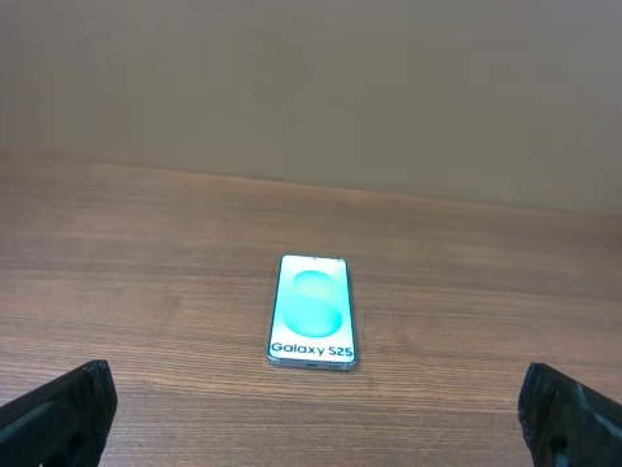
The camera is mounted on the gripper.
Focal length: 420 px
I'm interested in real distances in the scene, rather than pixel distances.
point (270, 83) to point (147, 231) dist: 248 millimeters
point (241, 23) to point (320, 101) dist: 135 millimeters
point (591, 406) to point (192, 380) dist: 271 millimeters
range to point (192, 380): 296 millimeters
